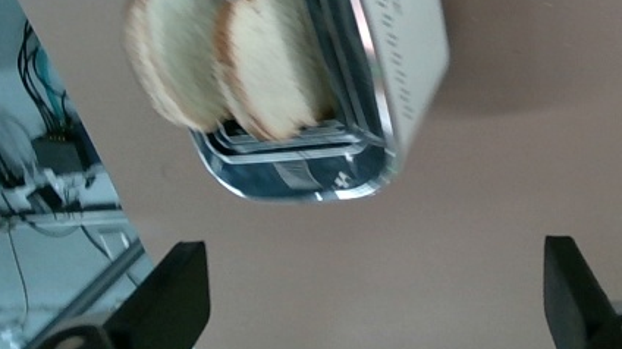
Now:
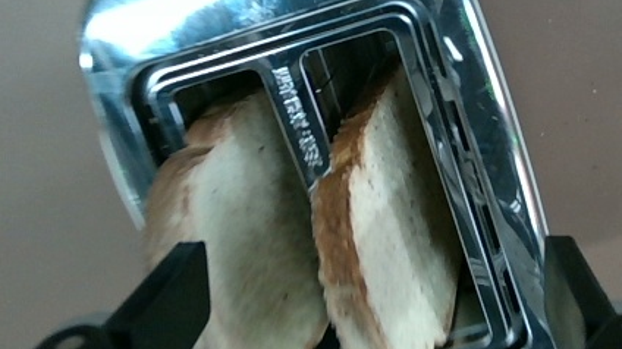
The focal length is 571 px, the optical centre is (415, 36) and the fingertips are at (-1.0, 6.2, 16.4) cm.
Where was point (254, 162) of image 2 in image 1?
out of view
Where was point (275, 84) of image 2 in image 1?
out of view
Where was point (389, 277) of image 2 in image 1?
[265, 71]
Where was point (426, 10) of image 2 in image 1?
out of view
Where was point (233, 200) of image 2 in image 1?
[183, 12]
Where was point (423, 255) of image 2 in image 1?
[308, 70]
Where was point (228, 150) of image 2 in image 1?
out of view
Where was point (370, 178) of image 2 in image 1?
[258, 8]
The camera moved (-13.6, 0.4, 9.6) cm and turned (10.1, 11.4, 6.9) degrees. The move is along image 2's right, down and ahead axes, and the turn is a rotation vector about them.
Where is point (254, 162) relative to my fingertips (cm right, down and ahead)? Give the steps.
Match in image 1: out of view, so can't triangulate
Depth by eye ≈ 22.4 cm
Right of the camera = (x - centre x) * depth / focal length = (254 - 415) * 22.4 / 571 = -6.3 cm
Down from the camera = (y - centre y) * depth / focal length = (162 - 36) * 22.4 / 571 = 4.9 cm
Offset = (right, down, depth) - fingertips = (-6.3, 4.9, 22.4) - (-1.0, 6.2, 16.4) = (-5.3, -1.3, 6.0) cm
Between the fingers? no
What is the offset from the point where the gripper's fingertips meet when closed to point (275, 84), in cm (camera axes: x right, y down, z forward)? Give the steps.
Match in image 1: out of view, so can't triangulate
Depth by eye ≈ 21.0 cm
Right of the camera = (x - centre x) * depth / focal length = (275 - 415) * 21.0 / 571 = -5.1 cm
Down from the camera = (y - centre y) * depth / focal length = (84 - 36) * 21.0 / 571 = 1.8 cm
Offset = (right, down, depth) - fingertips = (-5.1, 1.8, 21.0) - (-1.0, 6.2, 16.4) = (-4.1, -4.4, 4.6) cm
Between the fingers? no
